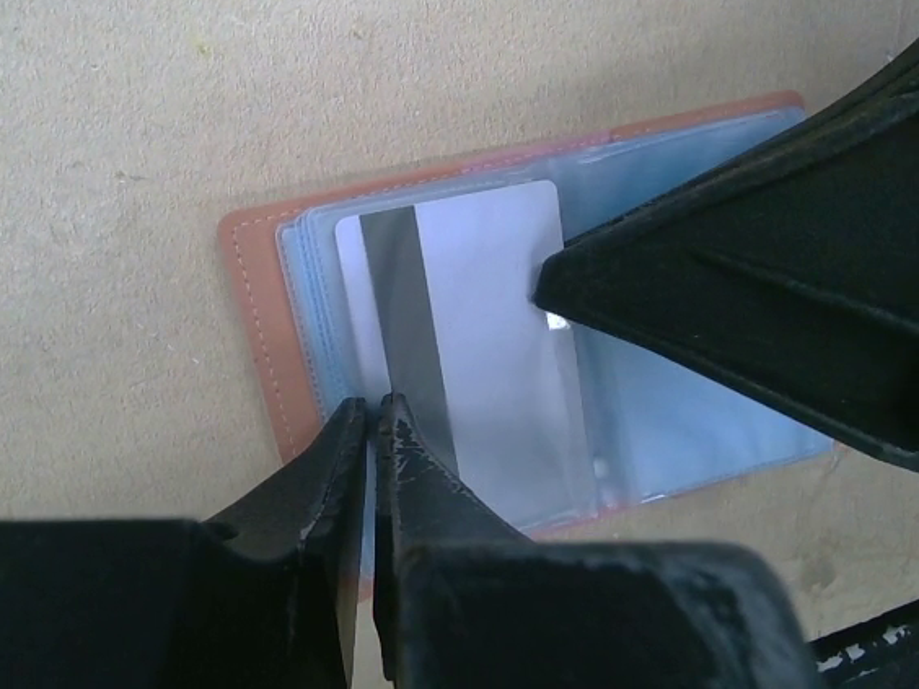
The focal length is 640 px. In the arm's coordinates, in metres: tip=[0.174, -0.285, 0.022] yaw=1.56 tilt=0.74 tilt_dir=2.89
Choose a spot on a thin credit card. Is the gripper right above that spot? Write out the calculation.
Thin credit card: pixel (453, 334)
Going straight down, the gripper lands at: (365, 396)
Gap right in the picture ≈ 0.020 m
Gap up in the picture ≈ 0.016 m
Picture right, in the arm's axes = (cos(yaw), sin(yaw)) = (cos(1.56), sin(1.56)) = (0.011, 1.000)
Picture up, in the arm's axes = (-sin(yaw), cos(yaw)) = (-1.000, 0.011)
Move = gap right × picture right + gap up × picture up = 0.020 × (0.011, 1.000) + 0.016 × (-1.000, 0.011) = (-0.016, 0.020) m
Target = tip + move = (0.174, -0.285) + (-0.016, 0.020) = (0.158, -0.265) m
Length of the move = √((-0.016)² + 0.020²) = 0.026 m
Lined up (within 0.02 m)? 0.026 ≥ 0.02, so no
